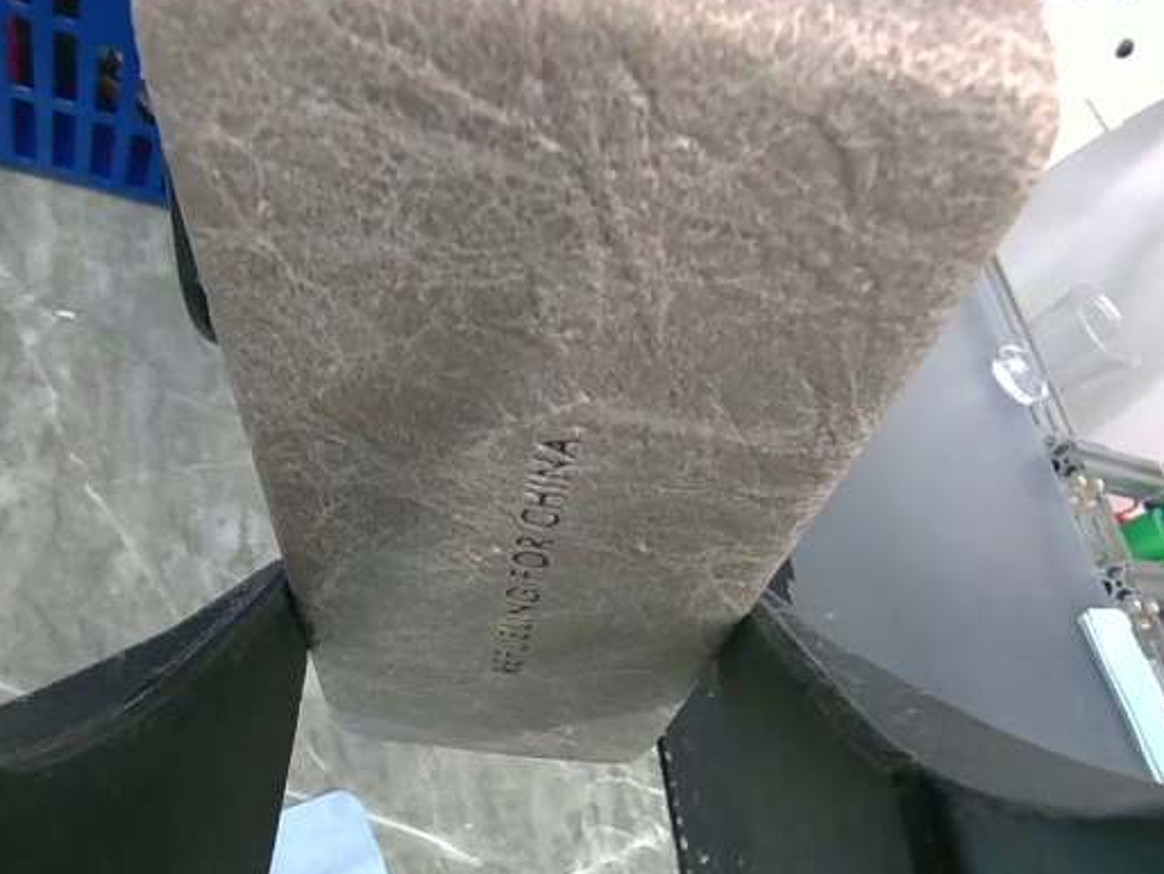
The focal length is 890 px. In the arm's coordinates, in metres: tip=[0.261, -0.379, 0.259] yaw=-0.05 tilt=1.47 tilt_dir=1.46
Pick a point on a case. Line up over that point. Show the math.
Case: at (584, 321)
Where the gripper would land: (236, 839)
Error right in the image ≈ -0.029 m (measured in the arm's xy plane; from this camera angle, the point appears right of the landing spot)
Error up in the image ≈ -0.011 m (measured in the arm's xy plane; from this camera angle, the point appears above the landing spot)
Image right, in the arm's axes = (cos(yaw), sin(yaw)) = (cos(-0.05), sin(-0.05)) = (0.999, -0.050)
Image up, in the arm's axes = (-sin(yaw), cos(yaw)) = (0.050, 0.999)
Move = error right × image right + error up × image up = -0.029 × (0.999, -0.050) + (-0.011) × (0.050, 0.999) = (-0.030, -0.010) m
Goal = tip + move = (0.261, -0.379) + (-0.030, -0.010) = (0.231, -0.389) m
Length of the move = √((-0.030)² + (-0.010)²) = 0.032 m
Lined up to begin with (within 0.02 m)? 0.032 ≥ 0.02, so no
